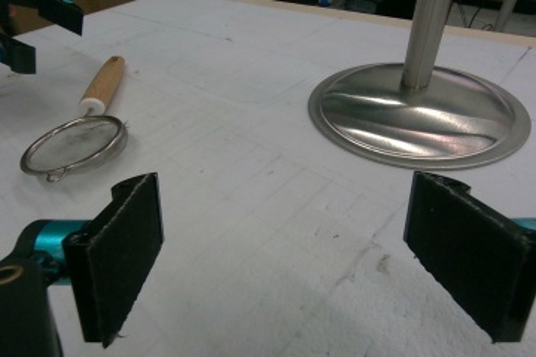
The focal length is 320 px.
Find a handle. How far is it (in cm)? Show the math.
Location: (104, 85)
Edges: (93, 81), (114, 93)
Span in the image = sqrt((114 - 93)^2 + (93 - 81)^2) = 24 px
Physical span: about 2.2 cm
Depth = focal length * physical span / span in the image = 320 * 2.2 / 24 = 29.3 cm
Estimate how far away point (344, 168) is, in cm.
19.7
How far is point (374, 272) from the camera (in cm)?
14.3
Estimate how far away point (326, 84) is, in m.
0.274
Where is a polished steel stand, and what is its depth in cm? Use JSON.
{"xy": [416, 115], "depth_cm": 21.3}
